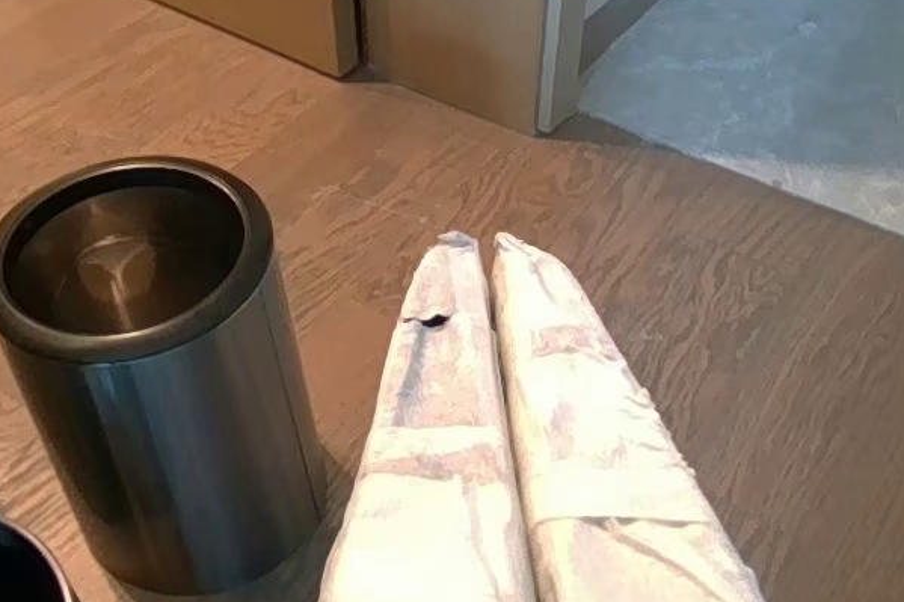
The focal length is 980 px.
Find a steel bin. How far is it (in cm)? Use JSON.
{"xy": [141, 364], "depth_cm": 64.0}
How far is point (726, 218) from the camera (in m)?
1.163
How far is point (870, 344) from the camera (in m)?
1.023
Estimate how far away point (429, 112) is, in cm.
131.7
